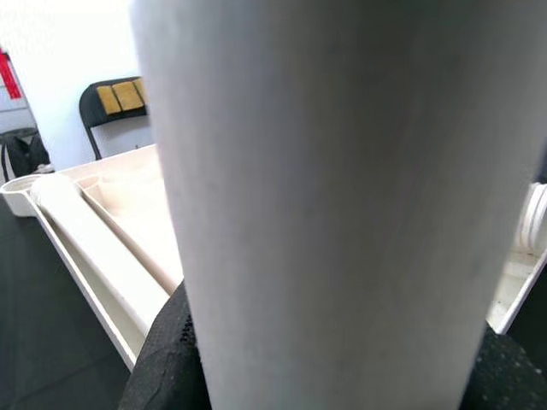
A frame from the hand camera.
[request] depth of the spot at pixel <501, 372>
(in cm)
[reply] 6
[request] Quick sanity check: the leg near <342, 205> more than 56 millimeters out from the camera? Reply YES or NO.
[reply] NO
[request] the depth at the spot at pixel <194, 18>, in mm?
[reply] 39
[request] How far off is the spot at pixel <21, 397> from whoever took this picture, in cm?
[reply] 19
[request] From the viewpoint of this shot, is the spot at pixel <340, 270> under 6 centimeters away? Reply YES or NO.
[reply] YES
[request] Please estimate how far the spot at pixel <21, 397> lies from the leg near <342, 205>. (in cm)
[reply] 23
